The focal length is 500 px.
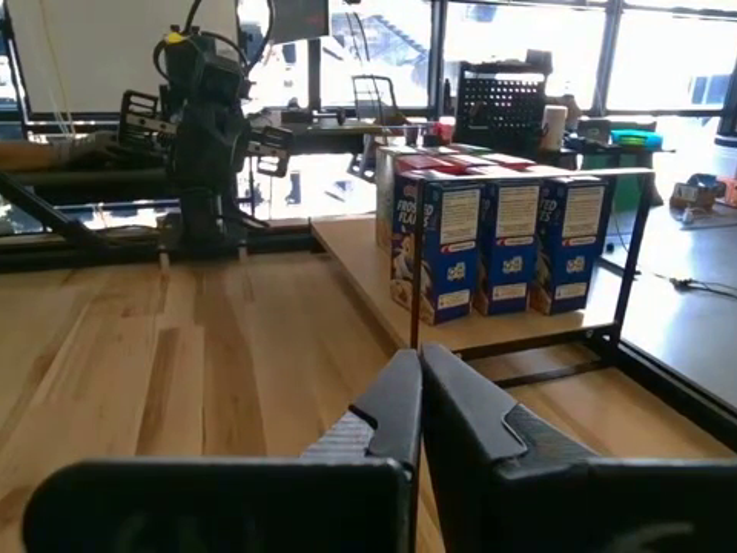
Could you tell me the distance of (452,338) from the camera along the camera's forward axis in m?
0.407

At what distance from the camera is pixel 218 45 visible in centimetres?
61.6

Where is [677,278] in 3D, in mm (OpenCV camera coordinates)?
(1822, 14, 2890)

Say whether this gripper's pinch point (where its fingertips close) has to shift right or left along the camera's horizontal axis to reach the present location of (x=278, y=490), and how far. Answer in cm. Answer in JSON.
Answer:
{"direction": "left", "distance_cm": 1.8}

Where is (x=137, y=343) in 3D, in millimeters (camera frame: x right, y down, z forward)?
(-226, 65, 488)

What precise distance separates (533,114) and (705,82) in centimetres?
285.0

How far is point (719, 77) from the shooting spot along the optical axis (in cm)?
422.6

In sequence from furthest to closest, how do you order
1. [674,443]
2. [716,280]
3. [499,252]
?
[716,280] > [499,252] > [674,443]

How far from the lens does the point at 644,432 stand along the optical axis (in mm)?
368

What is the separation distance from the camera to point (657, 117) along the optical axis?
13.799 feet

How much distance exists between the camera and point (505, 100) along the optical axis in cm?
238.9

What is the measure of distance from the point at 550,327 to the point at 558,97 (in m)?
2.596

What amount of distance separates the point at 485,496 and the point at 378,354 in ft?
1.363

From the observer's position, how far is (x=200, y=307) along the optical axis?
56.5cm

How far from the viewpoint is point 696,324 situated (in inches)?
92.72

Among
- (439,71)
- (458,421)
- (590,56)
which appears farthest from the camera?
(590,56)

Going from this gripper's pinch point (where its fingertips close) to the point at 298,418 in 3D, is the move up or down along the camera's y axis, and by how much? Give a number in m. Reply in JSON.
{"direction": "down", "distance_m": 0.090}

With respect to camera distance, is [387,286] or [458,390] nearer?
[458,390]

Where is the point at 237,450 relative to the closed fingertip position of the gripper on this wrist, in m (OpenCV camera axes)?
(-0.103, 0.103, 0.238)

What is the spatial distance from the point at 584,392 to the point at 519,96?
7.477 feet

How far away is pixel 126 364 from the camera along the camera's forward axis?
448 mm

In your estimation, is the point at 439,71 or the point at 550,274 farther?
the point at 439,71

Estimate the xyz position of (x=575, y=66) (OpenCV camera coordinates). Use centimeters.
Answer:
(161.3, -163.7, 384.5)

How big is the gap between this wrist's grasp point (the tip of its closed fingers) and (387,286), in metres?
0.408

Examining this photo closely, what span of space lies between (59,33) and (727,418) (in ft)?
11.265

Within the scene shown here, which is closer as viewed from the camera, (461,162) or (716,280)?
(461,162)

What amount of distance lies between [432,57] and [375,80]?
47.1cm
